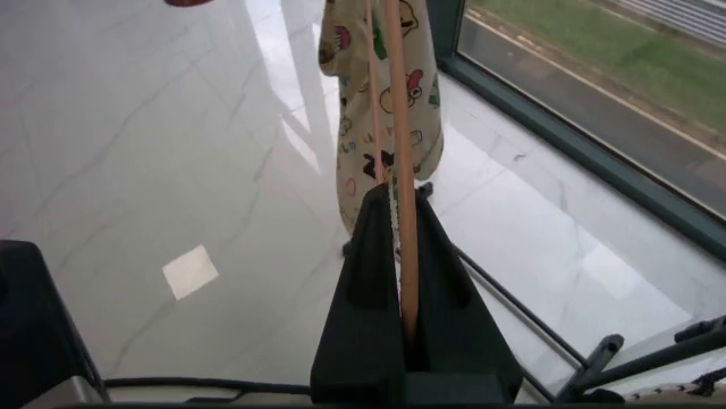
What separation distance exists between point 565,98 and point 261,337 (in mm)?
1391

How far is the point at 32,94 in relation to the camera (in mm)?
1825

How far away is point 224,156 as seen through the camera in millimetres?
1567

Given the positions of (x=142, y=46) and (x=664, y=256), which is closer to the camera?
(x=664, y=256)

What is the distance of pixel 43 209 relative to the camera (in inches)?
56.09

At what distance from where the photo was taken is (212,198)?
144.5cm

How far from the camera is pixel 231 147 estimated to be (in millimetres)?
1590

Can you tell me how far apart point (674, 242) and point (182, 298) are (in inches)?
64.50

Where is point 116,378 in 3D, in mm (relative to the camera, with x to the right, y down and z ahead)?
(-732, 513, 1079)

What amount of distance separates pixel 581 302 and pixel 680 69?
0.741m

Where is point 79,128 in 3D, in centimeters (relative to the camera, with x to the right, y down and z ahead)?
(-130.4, -35.9, 167.3)

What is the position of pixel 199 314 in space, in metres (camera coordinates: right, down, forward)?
(-0.527, 0.348, 1.183)

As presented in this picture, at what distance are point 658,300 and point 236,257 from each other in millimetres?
1362

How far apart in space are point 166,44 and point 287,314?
1.743 meters

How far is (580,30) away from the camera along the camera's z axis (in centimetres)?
122.4

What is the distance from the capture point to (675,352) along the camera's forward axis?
624 millimetres

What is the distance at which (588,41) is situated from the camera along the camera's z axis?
1.221m

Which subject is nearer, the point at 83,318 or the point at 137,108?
the point at 83,318

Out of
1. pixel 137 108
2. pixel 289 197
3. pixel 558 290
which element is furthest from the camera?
pixel 137 108

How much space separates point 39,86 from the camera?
186.5 cm

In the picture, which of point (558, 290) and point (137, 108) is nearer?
point (558, 290)

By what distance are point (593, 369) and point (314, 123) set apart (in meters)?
1.337

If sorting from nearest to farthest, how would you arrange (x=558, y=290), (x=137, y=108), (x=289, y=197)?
(x=558, y=290) < (x=289, y=197) < (x=137, y=108)
